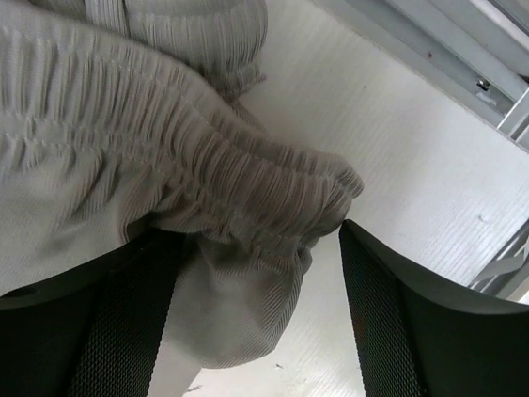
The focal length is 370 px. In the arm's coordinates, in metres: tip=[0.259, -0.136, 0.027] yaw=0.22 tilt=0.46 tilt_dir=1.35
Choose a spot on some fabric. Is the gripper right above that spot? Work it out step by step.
Fabric: at (116, 60)
Spot straight below the gripper: (260, 227)
Error right in the image ≈ -0.042 m
Error up in the image ≈ 0.067 m
Image right, in the arm's axes = (cos(yaw), sin(yaw)) = (cos(0.22), sin(0.22)) = (0.976, 0.218)
Image up, in the arm's axes = (-sin(yaw), cos(yaw)) = (-0.218, 0.976)
Move = error right × image right + error up × image up = -0.042 × (0.976, 0.218) + 0.067 × (-0.218, 0.976) = (-0.056, 0.056) m
Goal = tip + move = (0.259, -0.136) + (-0.056, 0.056) = (0.203, -0.080) m
Distance to move = √((-0.056)² + 0.056²) = 0.079 m
Lined up (within 0.02 m)? 0.079 ≥ 0.02, so no
